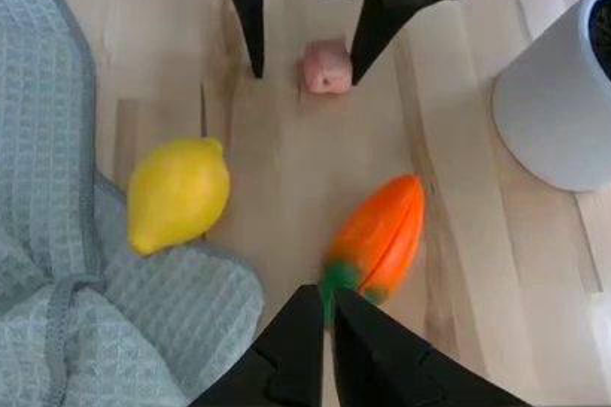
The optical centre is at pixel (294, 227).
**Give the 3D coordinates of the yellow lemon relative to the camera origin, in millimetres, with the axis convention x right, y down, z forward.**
[-48, -17, 210]

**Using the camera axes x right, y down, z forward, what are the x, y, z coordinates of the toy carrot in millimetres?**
[36, 11, 220]

